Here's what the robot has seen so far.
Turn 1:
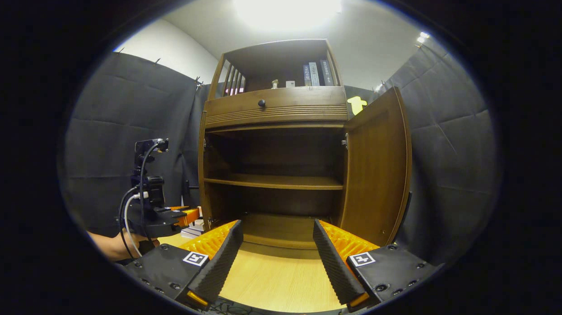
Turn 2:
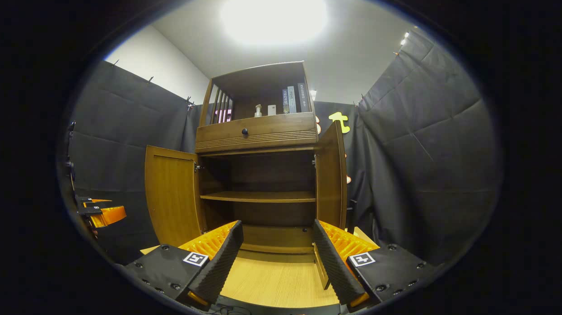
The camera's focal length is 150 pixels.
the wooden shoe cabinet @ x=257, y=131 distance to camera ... 584 mm
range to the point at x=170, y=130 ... 1033 mm
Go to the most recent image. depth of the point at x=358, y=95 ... 1513 mm
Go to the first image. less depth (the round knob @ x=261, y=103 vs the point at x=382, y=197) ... the point at x=382, y=197
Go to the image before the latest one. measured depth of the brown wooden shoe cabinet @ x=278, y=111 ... 466 mm
